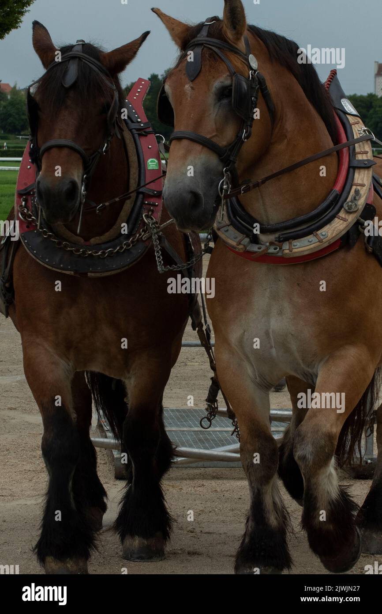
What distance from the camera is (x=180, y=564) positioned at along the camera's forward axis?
416 cm

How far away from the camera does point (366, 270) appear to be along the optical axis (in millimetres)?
3527

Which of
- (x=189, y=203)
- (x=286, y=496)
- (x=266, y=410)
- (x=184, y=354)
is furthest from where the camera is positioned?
(x=184, y=354)

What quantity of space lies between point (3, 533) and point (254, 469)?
1.61m

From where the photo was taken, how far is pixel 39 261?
13.0 ft

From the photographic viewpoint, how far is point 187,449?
5.39m

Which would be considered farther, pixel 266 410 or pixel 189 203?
pixel 266 410

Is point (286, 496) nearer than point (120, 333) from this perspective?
No

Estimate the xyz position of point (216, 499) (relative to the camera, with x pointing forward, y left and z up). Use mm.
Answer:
(5223, -155, -1180)

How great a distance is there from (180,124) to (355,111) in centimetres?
116

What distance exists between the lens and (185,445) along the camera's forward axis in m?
5.92

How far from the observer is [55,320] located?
3928 millimetres

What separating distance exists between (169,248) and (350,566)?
1.67m

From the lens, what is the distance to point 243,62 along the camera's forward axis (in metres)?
3.25

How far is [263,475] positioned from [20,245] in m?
1.64

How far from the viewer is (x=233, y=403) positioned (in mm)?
3686

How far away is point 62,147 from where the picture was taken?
3510 millimetres

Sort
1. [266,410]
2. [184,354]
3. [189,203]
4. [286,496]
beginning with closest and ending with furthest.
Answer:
[189,203] < [266,410] < [286,496] < [184,354]

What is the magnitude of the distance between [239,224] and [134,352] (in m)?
0.91

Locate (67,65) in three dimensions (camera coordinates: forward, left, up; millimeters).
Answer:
(3682, 535, 1044)

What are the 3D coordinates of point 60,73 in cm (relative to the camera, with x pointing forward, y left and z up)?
(364, 56, 99)

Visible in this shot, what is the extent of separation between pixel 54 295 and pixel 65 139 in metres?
0.77

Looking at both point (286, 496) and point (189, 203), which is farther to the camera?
point (286, 496)
